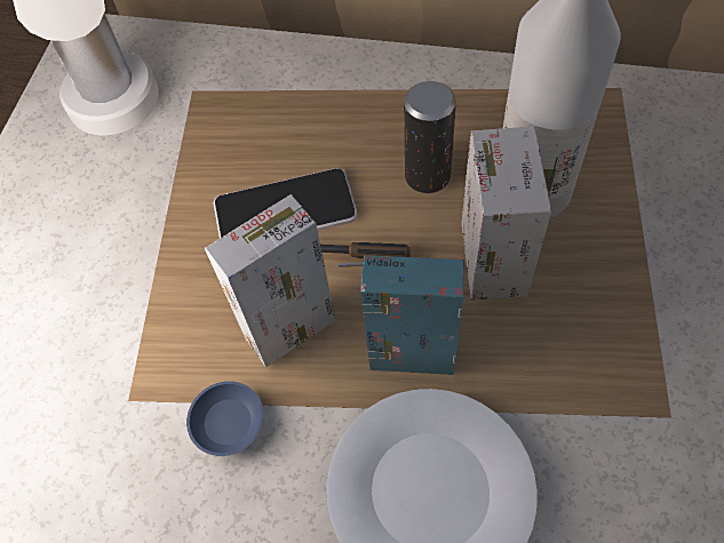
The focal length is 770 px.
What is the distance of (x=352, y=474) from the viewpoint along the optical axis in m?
0.720

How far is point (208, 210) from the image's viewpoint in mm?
892

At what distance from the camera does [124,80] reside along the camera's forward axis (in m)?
0.935

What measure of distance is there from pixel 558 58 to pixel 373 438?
15.10 inches

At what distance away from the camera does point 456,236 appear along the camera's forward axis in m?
0.856

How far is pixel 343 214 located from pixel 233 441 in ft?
0.923

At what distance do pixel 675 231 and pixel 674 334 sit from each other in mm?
125

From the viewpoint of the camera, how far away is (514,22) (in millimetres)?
1103

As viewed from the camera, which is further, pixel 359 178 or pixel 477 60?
pixel 477 60

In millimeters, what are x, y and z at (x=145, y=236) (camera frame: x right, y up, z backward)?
(-249, 41, -880)

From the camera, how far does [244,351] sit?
2.627ft

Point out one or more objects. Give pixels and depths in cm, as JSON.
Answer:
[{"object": "box", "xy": [503, 212], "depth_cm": 67.6}, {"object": "plate", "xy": [431, 484], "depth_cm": 71.8}, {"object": "bowl", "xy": [224, 418], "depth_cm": 76.1}]

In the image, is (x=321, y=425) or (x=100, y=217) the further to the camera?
(x=100, y=217)

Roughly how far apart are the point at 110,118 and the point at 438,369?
505mm

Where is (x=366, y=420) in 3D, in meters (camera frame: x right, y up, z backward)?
(0.004, -0.144, -0.742)

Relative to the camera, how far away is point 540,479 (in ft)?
2.360

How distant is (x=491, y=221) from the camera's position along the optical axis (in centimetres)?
68.3
